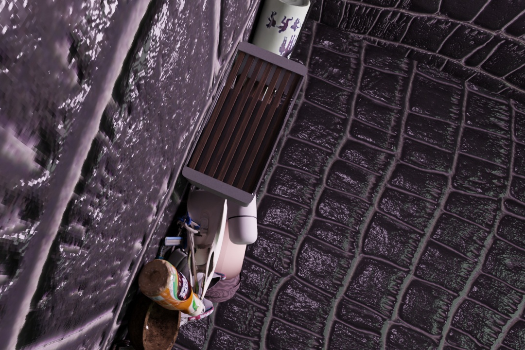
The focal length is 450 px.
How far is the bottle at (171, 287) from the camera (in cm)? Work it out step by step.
Edge pixels: (144, 265), (200, 314)
True span ≈ 12.1 cm
Apparent span = sqrt((200 - 144)^2 + (314 - 265)^2) = 74 px
Distance = focal length * true span / apparent span = 450 * 12.1 / 74 = 73.6 cm
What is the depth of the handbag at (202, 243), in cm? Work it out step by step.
Edge pixels: (211, 193), (199, 296)
True span ≈ 20.0 cm
Apparent span = sqrt((211 - 199)^2 + (296 - 193)^2) = 104 px
Distance = focal length * true span / apparent span = 450 * 20.0 / 104 = 86.5 cm
